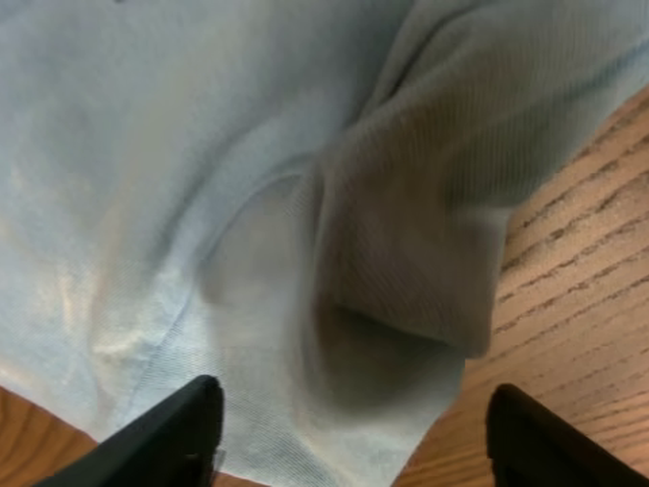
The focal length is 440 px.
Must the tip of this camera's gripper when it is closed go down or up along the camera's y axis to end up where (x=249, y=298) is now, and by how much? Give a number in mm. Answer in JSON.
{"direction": "up", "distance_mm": 19}

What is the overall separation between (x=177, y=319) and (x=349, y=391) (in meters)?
0.060

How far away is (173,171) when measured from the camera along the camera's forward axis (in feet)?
0.356

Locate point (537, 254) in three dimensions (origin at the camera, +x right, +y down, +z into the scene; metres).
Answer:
(0.050, 0.003, 0.099)

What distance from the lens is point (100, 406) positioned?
6.50 inches

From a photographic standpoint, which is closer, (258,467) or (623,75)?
(623,75)

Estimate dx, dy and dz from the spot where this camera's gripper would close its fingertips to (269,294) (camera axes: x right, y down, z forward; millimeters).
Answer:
(-21, -20, 26)

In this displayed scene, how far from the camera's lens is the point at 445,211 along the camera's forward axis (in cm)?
8.9

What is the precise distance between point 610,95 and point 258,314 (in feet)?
0.324

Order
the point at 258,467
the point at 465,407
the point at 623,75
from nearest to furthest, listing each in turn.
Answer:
1. the point at 623,75
2. the point at 465,407
3. the point at 258,467

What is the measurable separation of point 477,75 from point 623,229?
0.050 metres

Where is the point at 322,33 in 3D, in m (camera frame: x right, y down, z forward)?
(0.000, -0.041, 0.086)

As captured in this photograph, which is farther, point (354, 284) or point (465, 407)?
point (465, 407)

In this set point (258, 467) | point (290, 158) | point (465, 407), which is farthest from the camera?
point (258, 467)

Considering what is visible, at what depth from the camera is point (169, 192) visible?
112mm

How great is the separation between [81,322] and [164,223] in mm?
53

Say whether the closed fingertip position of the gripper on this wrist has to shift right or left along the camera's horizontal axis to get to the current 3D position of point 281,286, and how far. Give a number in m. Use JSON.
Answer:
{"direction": "left", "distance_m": 0.018}

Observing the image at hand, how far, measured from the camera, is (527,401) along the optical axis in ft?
0.256

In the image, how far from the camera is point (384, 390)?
10.2cm

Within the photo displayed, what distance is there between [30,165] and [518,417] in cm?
12.7

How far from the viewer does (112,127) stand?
0.106 metres

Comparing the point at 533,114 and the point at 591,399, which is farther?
the point at 591,399

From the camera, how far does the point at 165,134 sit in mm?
104

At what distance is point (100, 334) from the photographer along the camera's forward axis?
144 mm

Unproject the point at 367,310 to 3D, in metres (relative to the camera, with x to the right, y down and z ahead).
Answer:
(0.009, 0.014, 0.092)

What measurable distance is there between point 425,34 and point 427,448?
123 mm

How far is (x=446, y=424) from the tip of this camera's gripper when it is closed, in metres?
0.054
